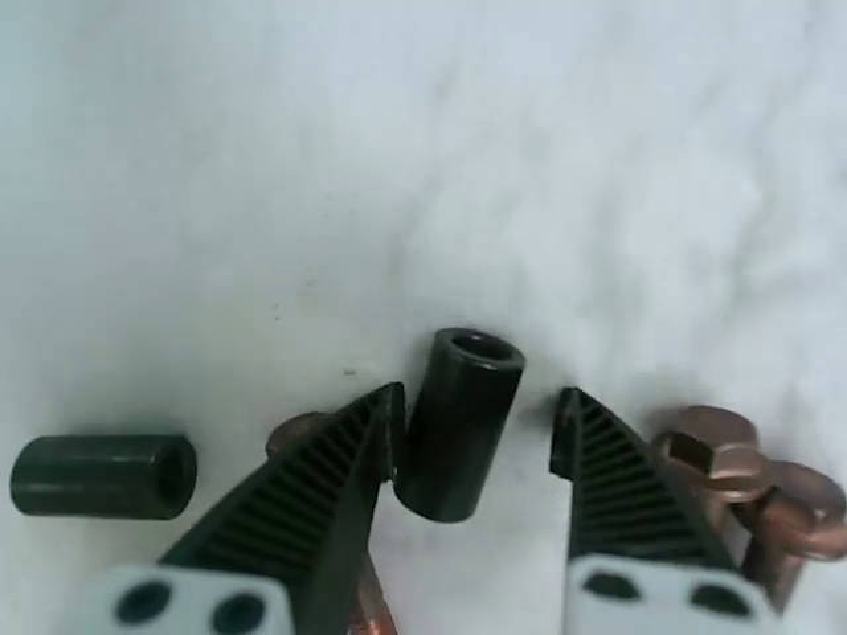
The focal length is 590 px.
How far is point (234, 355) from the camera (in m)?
0.14
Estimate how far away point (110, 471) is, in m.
0.14
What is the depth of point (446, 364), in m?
0.12
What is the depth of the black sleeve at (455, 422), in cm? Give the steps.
Physical span ≈ 4.2 cm
Opposite edges: (424, 516), (486, 333)
Span in pixels = √((486 - 424)² + (516 - 333)²) = 193 px
Depth = focal length · physical span / span in pixels = 590 · 4.2 / 193 = 12.8 cm
